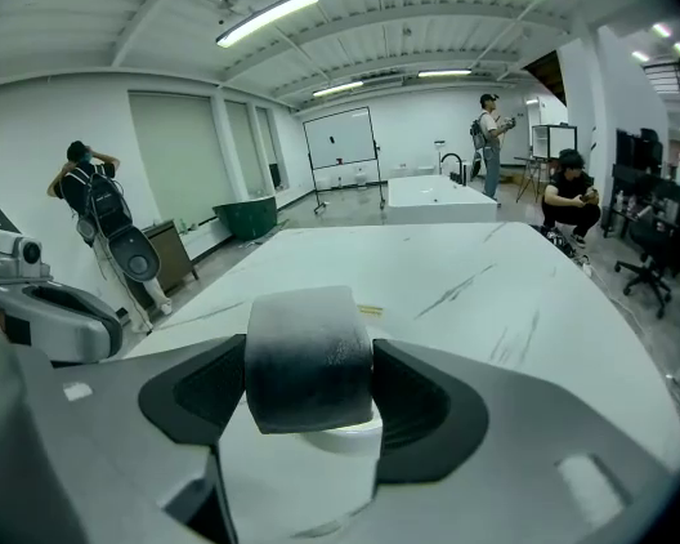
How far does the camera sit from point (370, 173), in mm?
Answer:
Approx. 4765 mm
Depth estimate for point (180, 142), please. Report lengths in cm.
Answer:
Approx. 195 cm
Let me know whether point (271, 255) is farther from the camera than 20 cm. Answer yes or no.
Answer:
Yes
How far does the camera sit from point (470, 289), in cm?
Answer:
Approx. 27 cm
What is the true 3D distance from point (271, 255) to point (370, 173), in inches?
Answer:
Approx. 201 in
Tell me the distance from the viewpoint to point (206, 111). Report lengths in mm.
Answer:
Approx. 2224 mm
